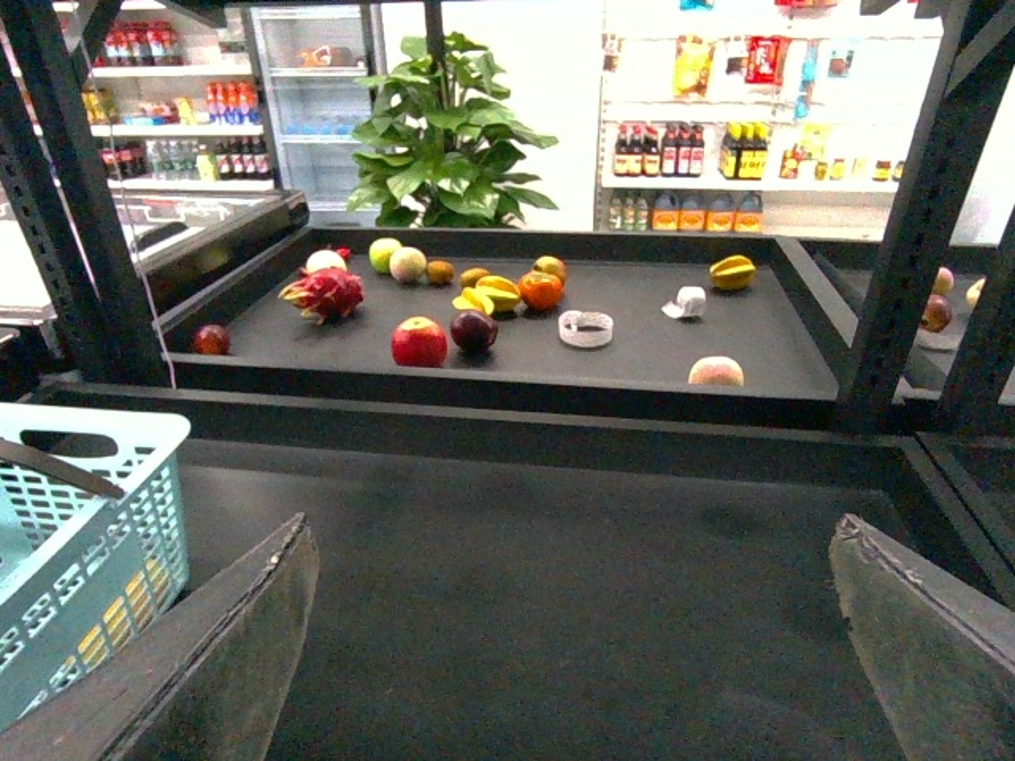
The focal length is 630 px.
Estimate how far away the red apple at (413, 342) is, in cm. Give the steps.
True span ≈ 9.0 cm
Edges: (392, 342), (446, 342)
Span in pixels = 446 - 392 = 54 px
Distance from the camera = focal length * true span / span in pixels = 630 * 9.0 / 54 = 105.0 cm
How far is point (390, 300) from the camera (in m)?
1.319
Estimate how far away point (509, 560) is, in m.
0.683
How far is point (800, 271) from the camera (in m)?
1.255
